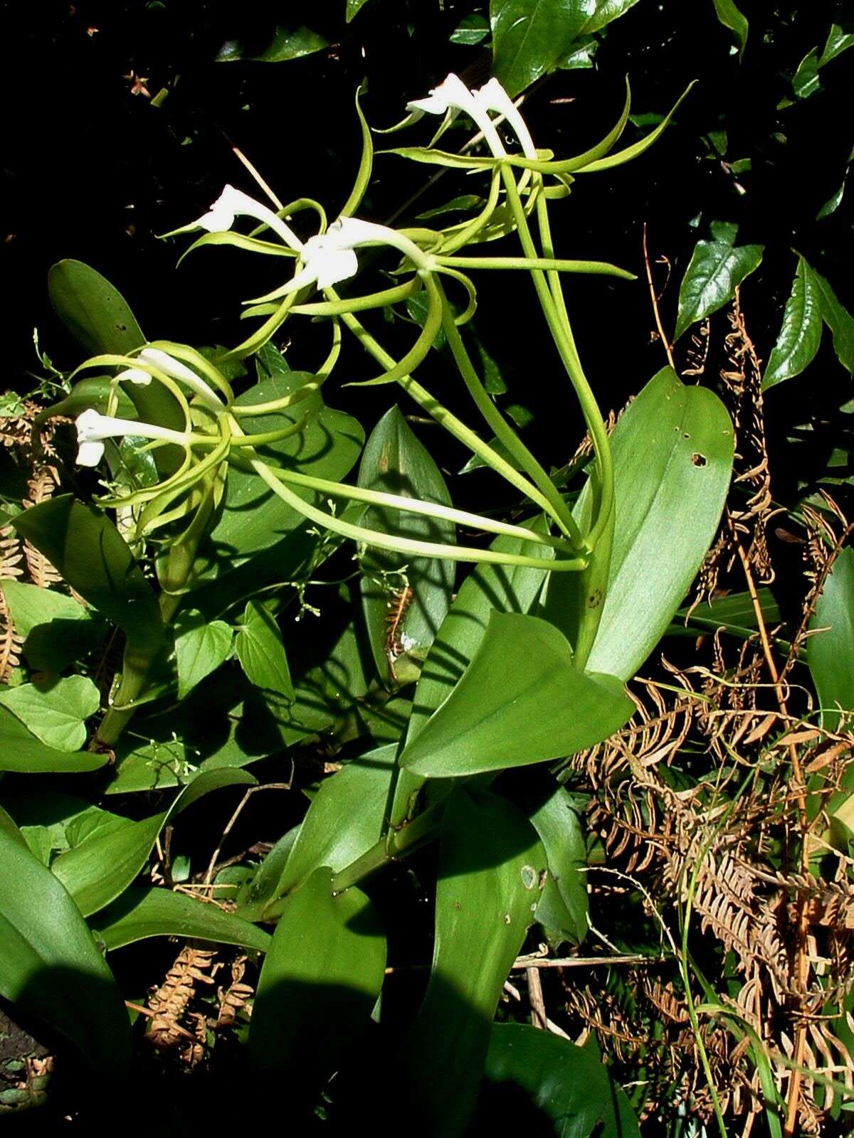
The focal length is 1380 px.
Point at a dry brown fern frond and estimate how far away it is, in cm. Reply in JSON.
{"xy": [746, 464], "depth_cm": 51.5}
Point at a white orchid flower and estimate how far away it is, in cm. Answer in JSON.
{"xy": [341, 256], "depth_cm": 33.6}
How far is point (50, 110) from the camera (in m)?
0.52
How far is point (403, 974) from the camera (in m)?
0.46
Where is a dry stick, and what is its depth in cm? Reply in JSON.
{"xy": [656, 303], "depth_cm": 50.0}
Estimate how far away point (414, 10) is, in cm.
48.2
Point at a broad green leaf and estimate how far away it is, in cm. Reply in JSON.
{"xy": [660, 513], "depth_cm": 42.0}
